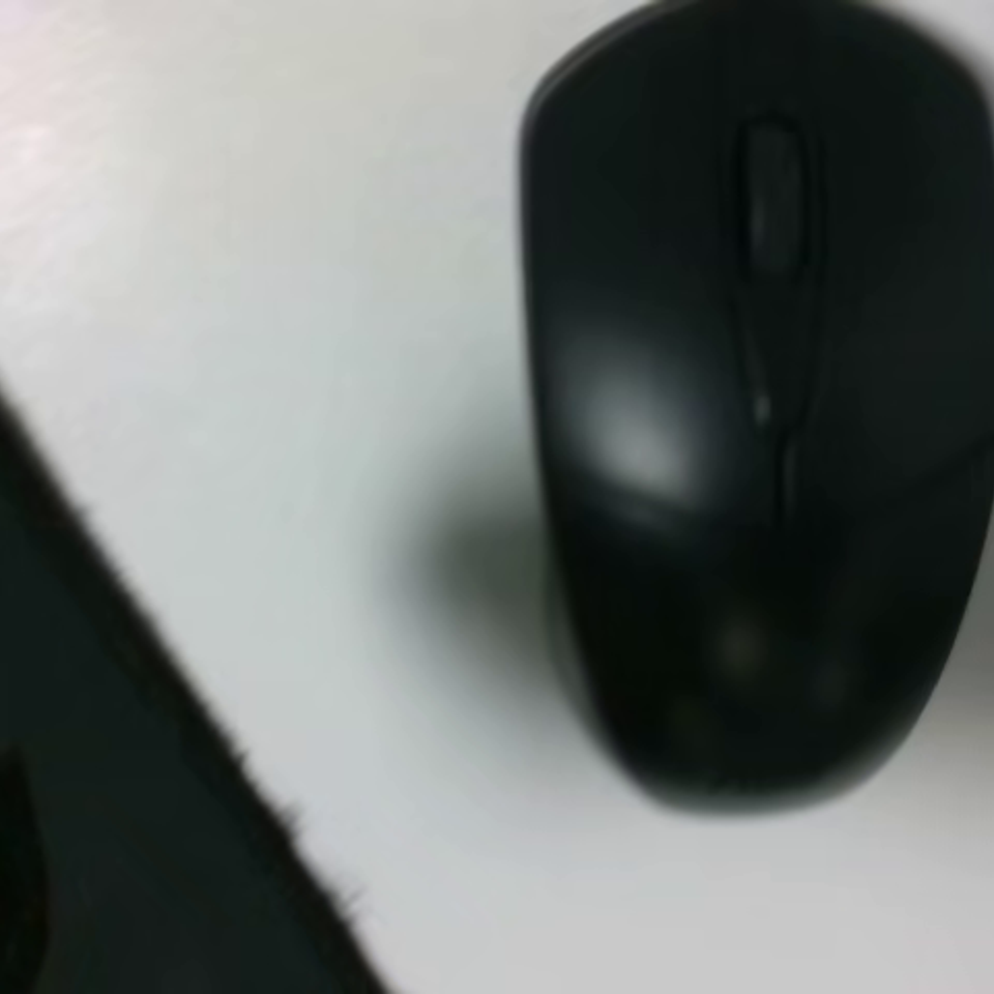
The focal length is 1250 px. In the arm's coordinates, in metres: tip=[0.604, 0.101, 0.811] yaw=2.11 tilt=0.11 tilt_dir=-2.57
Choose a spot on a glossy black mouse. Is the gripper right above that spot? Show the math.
Glossy black mouse: at (763, 394)
Where the gripper would land: (538, 573)
Offset right in the image ≈ 0.027 m
Offset up in the image ≈ 0.034 m
Image right, in the arm's axes = (cos(yaw), sin(yaw)) = (cos(2.11), sin(2.11)) = (-0.513, 0.858)
Image up, in the arm's axes = (-sin(yaw), cos(yaw)) = (-0.858, -0.513)
Move = offset right × image right + offset up × image up = 0.027 × (-0.513, 0.858) + 0.034 × (-0.858, -0.513) = (-0.043, 0.006) m
Target = tip + move = (0.604, 0.101) + (-0.043, 0.006) = (0.561, 0.107) m
Distance to move = √((-0.043)² + 0.006²) = 0.043 m
Lined up (within 0.02 m)? 0.043 ≥ 0.02, so no
